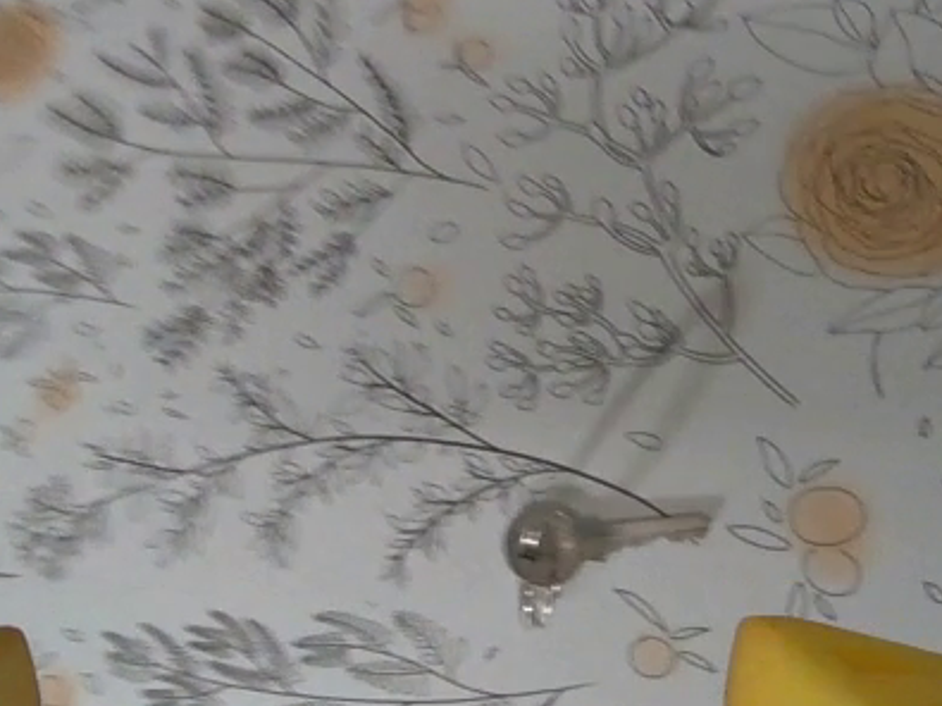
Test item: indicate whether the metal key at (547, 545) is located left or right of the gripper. right
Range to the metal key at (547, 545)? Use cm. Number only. 19.0
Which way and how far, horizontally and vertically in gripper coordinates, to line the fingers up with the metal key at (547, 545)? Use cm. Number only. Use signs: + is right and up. [3.5, -5.1]
